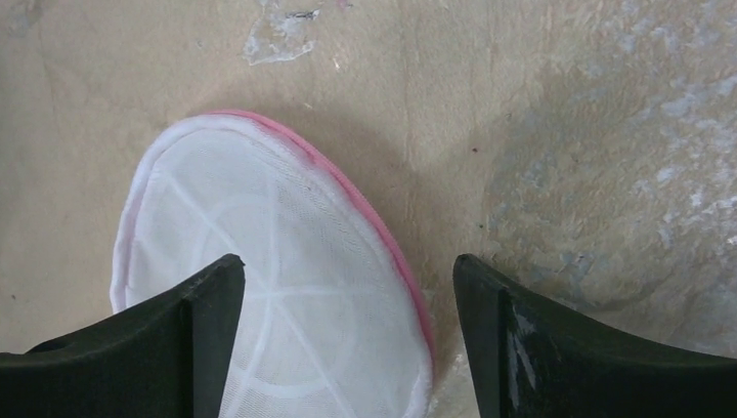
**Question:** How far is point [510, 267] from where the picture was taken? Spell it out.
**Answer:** one hundred forty-eight millimetres

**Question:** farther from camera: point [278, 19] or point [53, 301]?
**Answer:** point [53, 301]

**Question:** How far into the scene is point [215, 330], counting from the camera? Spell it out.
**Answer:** one hundred fifteen millimetres

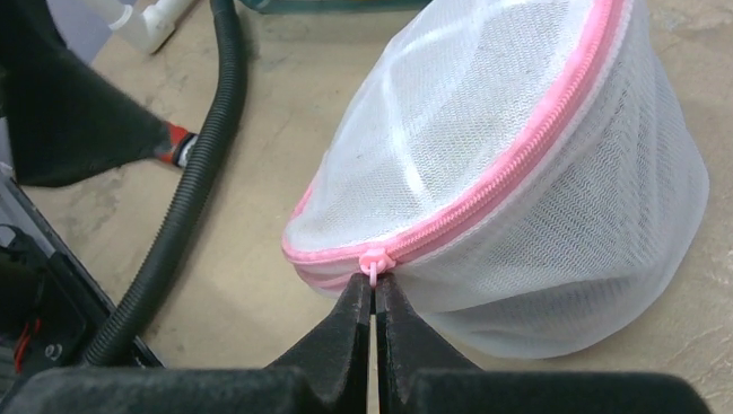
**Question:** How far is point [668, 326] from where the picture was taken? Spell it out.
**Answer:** two hundred sixteen millimetres

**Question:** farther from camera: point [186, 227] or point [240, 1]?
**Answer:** point [240, 1]

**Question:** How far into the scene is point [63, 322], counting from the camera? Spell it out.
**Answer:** four hundred fifteen millimetres

